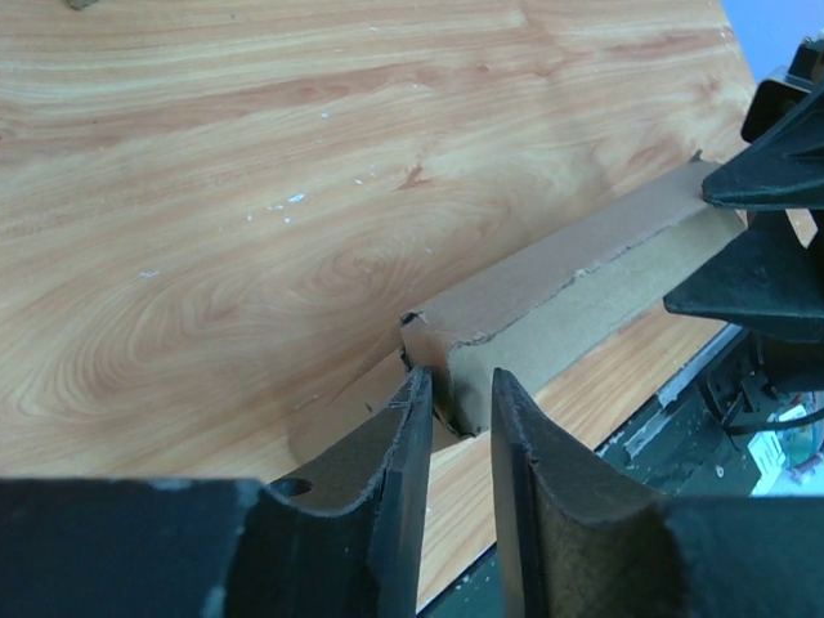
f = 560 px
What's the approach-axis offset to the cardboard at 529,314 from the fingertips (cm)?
2 centimeters

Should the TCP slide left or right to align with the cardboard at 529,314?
right

